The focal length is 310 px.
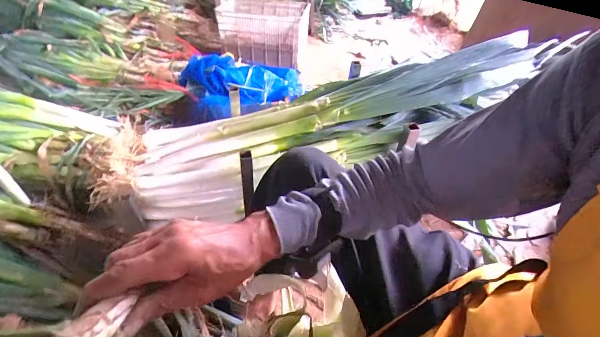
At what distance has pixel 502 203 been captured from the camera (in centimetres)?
33.4

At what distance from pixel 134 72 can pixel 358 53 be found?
5.476ft

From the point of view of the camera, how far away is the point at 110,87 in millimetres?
1206

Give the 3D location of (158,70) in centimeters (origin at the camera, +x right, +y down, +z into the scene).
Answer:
(-61.7, -42.8, 133.0)

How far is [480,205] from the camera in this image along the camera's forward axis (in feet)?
1.136

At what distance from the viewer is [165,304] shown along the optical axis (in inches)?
10.04

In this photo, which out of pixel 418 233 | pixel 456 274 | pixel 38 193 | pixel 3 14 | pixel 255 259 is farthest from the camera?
pixel 3 14

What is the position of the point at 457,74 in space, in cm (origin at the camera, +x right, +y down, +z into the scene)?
(34.1, -20.3, 66.0)

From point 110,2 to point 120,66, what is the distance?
4.020 feet

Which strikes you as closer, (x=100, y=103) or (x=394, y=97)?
(x=394, y=97)

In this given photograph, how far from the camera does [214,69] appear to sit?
127.9 cm

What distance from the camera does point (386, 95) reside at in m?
0.675

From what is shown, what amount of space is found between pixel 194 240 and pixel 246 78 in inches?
47.20

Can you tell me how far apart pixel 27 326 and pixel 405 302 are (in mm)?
726

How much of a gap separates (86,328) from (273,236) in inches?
6.37

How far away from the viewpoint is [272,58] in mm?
2225

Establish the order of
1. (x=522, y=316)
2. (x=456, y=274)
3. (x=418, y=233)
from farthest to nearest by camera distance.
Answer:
(x=418, y=233) > (x=456, y=274) > (x=522, y=316)

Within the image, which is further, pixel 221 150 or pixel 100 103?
pixel 100 103

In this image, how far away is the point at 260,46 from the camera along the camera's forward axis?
207.4 cm

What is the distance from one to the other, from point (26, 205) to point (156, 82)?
2.140ft

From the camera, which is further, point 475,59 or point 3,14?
point 3,14

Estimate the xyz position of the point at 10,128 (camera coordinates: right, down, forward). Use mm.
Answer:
(-826, -115, 871)

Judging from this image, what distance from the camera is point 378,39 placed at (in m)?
2.552
